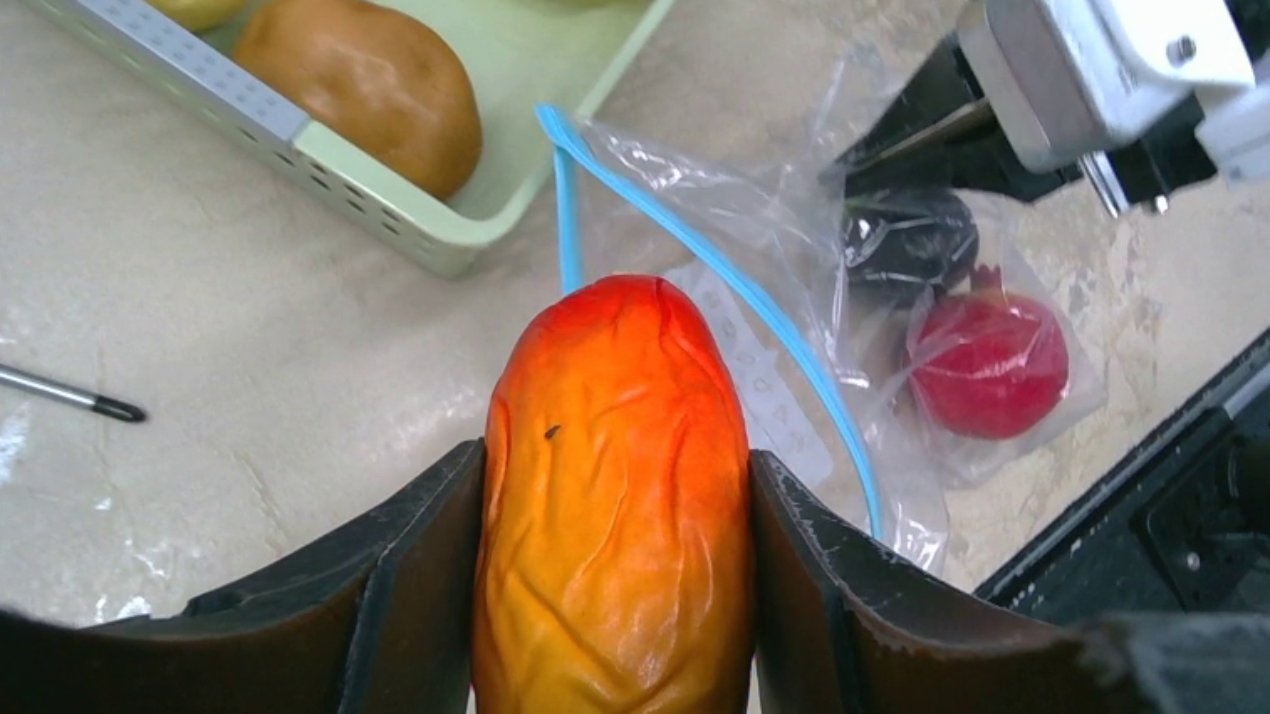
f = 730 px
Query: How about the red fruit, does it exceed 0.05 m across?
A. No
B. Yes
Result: B.
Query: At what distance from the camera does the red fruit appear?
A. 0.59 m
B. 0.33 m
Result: B.
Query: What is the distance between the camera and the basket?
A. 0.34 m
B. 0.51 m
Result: A.
